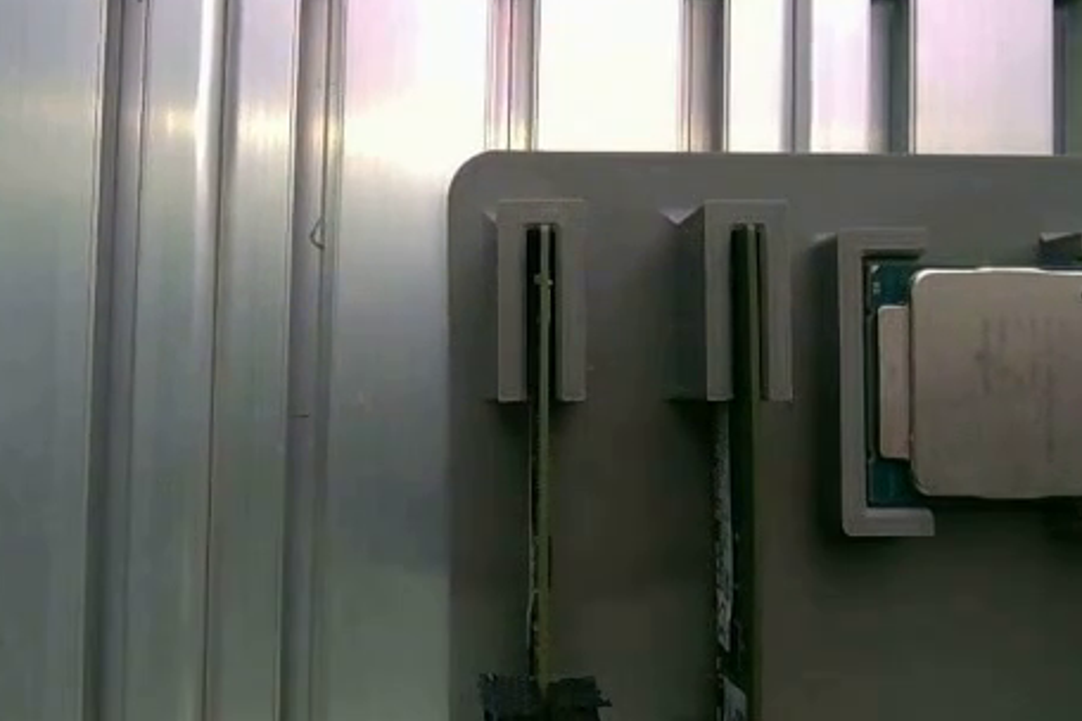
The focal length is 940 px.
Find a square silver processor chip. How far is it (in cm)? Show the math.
Pixel: (997, 383)
Edge pixels: (1010, 269), (1010, 499)
Size in pixels = 499 − 269 = 230 px
Physical size ≈ 4.3 cm
Distance = focal length × physical size / size in pixels = 940 × 4.3 / 230 = 17.6 cm
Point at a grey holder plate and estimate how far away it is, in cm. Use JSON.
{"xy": [641, 584], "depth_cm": 18.1}
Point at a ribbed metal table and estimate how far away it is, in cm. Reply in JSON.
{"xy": [48, 371], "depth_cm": 18.8}
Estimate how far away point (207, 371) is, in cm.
18.9
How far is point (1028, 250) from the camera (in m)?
0.188
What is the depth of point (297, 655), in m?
0.188
